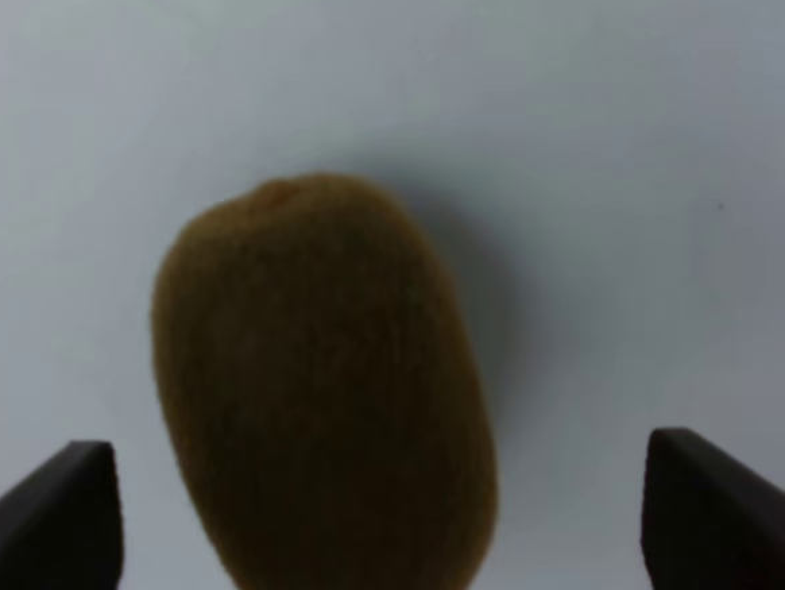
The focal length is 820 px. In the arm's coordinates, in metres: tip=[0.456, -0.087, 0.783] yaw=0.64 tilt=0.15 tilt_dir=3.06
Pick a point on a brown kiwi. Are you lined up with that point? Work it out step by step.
Brown kiwi: pixel (324, 408)
Where the gripper would land: (375, 449)
Error right in the picture ≈ -0.008 m
Error up in the picture ≈ 0.007 m
Picture right, in the arm's axes = (cos(yaw), sin(yaw)) = (cos(0.64), sin(0.64)) = (0.802, 0.597)
Picture up, in the arm's axes = (-sin(yaw), cos(yaw)) = (-0.597, 0.802)
Move = error right × picture right + error up × picture up = -0.008 × (0.802, 0.597) + 0.007 × (-0.597, 0.802) = (-0.011, 0.001) m
Target = tip + move = (0.456, -0.087) + (-0.011, 0.001) = (0.445, -0.086) m
Distance to move = √((-0.011)² + 0.001²) = 0.011 m
Lined up (within 0.02 m)? 0.011 < 0.02, so yes
